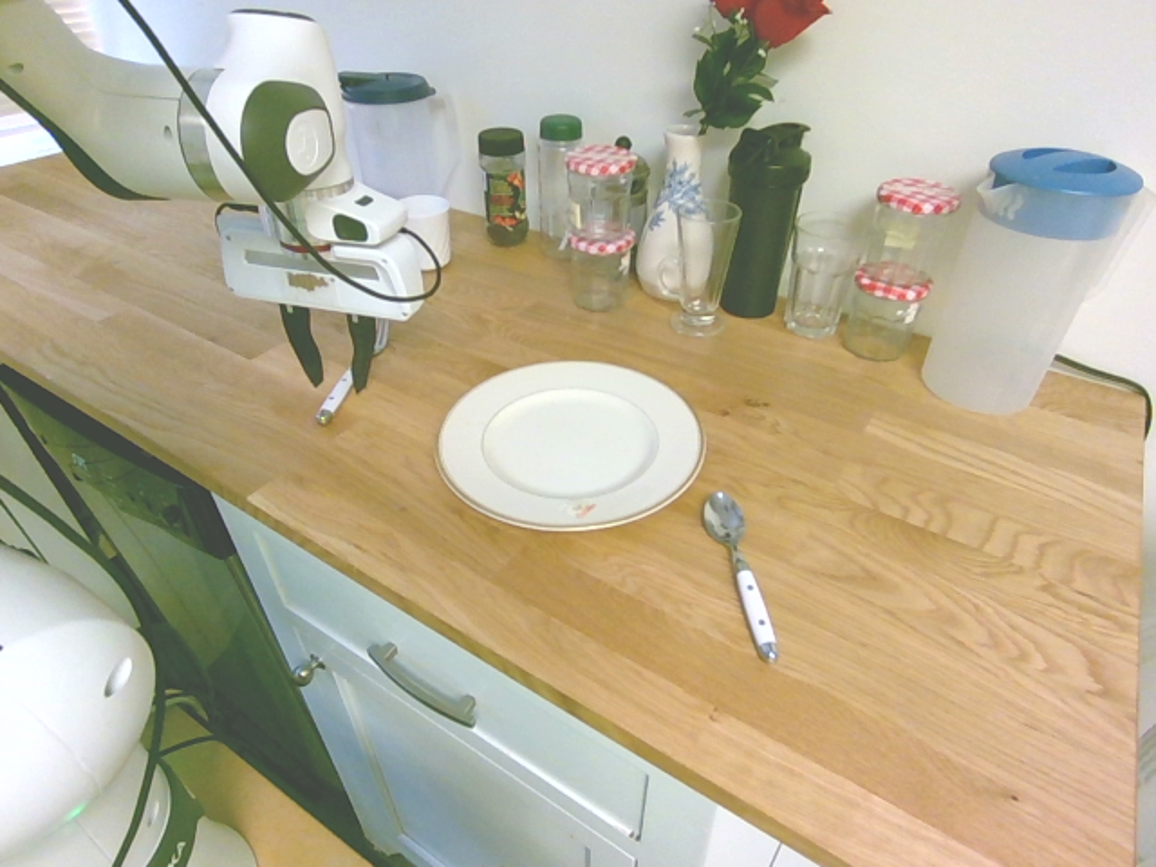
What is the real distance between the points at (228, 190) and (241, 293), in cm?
20.6
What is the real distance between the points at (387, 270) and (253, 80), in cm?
18.4
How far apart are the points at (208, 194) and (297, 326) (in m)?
0.20
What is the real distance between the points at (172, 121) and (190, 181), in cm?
4.1
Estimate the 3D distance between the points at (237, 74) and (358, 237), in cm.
15.4
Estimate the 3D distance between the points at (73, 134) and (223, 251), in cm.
19.5
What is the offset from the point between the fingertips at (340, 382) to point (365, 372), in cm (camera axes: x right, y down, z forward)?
3.6, -0.7, -2.9
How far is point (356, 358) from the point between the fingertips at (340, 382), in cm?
5.2
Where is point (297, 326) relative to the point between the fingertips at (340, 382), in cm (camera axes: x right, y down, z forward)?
-3.0, -5.4, -4.2
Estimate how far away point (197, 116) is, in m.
0.50
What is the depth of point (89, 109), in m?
0.49
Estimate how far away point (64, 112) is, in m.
0.48
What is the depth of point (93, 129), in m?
0.50
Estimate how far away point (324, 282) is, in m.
0.68
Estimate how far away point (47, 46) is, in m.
0.45
